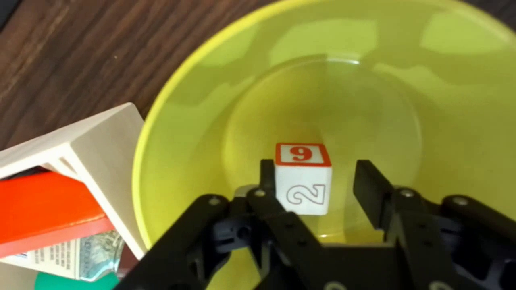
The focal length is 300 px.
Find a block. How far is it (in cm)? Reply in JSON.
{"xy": [303, 163], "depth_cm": 15.7}
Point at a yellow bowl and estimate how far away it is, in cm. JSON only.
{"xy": [375, 77], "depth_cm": 15.8}
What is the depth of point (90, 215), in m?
0.137
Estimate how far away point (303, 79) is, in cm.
16.2
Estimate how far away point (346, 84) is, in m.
0.161
